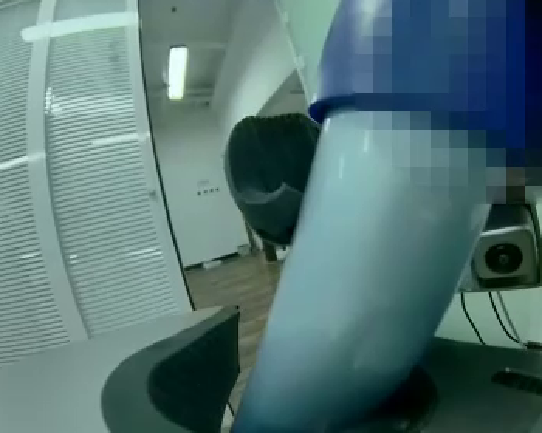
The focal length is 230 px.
What's the 3D distance the surface at (x=260, y=85) to the surface at (x=70, y=22), in centimeters?
approx. 212.0 cm
Pick the farther one: the surface at (x=188, y=3) or the surface at (x=169, y=76).
the surface at (x=169, y=76)
How far off is the surface at (x=260, y=85) from whoever took this picture, in centimeters?
approx. 250.5 cm
Give me the range from the camera to the surface at (x=70, y=22). (in centimeters)
approx. 67.7 cm
Please report the distance between the lens and the surface at (x=120, y=214). (in centimeters)
approx. 83.4 cm
In this picture, how far from the camera is the surface at (x=98, y=268), in centimeters?
approx. 79.5 cm
Distance of the surface at (x=82, y=181) from the lens, in centimeters?
approx. 76.9 cm
